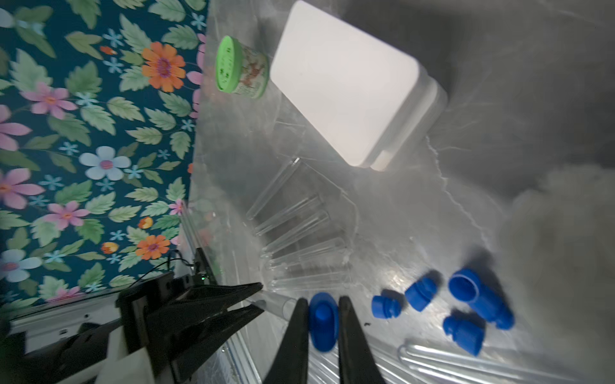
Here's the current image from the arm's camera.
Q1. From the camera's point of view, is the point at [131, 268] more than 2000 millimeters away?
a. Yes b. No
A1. b

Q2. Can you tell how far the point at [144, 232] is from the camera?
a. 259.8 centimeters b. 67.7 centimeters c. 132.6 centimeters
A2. b

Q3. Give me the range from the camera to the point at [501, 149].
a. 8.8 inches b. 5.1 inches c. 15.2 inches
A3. b

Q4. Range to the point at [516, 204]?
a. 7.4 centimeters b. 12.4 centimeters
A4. b

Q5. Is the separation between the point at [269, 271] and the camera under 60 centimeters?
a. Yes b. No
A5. a

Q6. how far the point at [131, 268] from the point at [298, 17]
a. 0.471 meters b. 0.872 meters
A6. b

